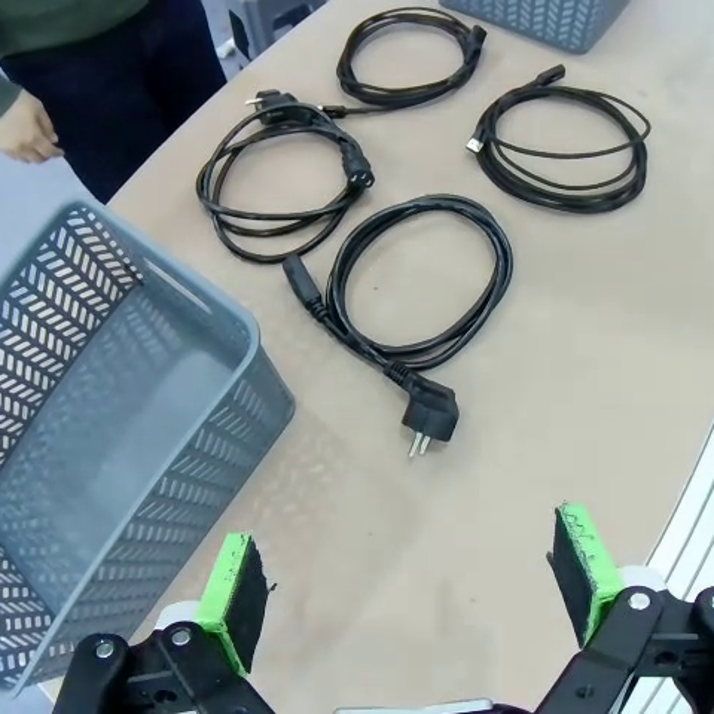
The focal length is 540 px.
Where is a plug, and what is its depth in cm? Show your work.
Location: (432, 412)
Edges: (405, 415), (458, 415)
Apparent size = 458 - 405 = 53 px
Physical size: about 3.6 cm
Distance from the camera = focal length * physical size / apparent size = 540 * 3.6 / 53 = 36.7 cm
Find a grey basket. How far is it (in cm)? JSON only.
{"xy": [112, 397], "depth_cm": 40.9}
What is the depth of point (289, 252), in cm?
44.0
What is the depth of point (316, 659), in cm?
33.9
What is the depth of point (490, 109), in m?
0.474
